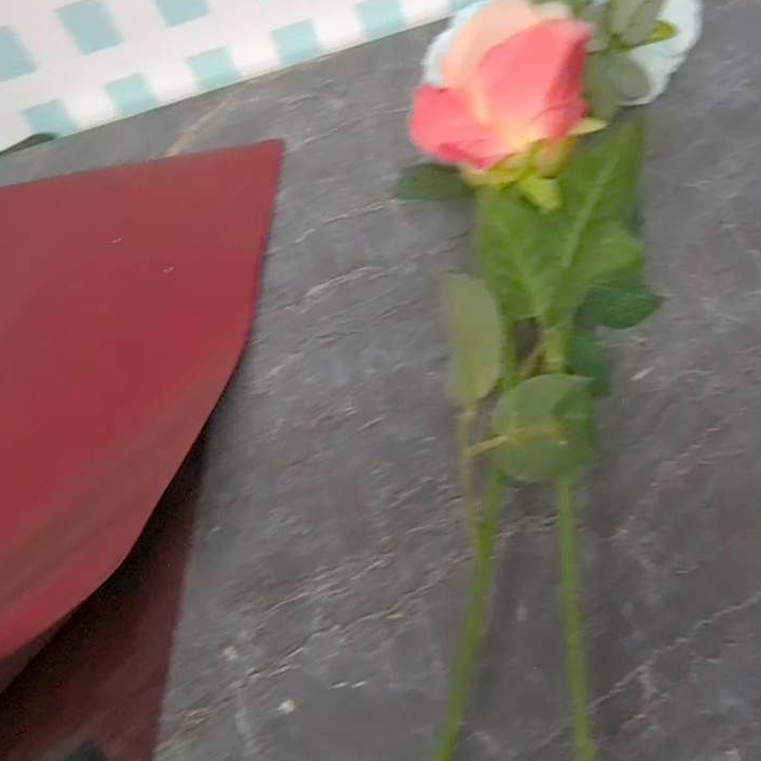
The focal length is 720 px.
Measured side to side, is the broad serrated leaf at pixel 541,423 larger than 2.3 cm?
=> yes
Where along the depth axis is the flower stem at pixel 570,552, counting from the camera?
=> about 23.4 cm
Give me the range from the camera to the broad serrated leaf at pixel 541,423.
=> about 24.8 cm
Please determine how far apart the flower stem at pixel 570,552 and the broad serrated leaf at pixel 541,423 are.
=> about 4.2 cm
